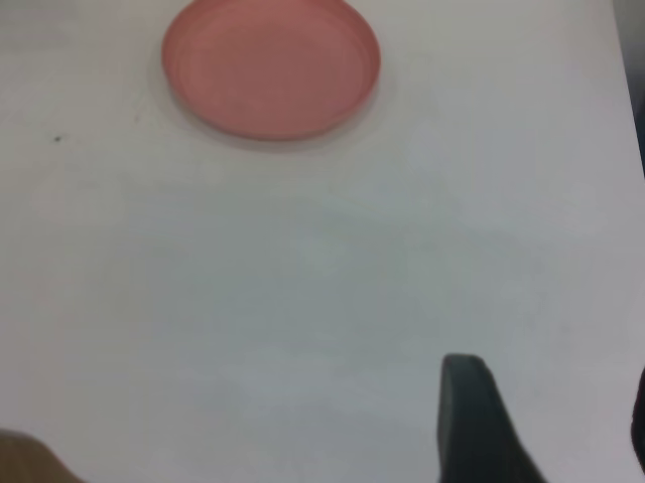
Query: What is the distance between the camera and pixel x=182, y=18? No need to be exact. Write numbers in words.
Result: sixty centimetres
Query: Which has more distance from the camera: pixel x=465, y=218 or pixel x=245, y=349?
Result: pixel x=465, y=218
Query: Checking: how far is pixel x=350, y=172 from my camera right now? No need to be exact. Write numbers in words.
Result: fifty-three centimetres
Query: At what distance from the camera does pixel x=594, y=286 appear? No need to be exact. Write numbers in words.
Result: forty-nine centimetres
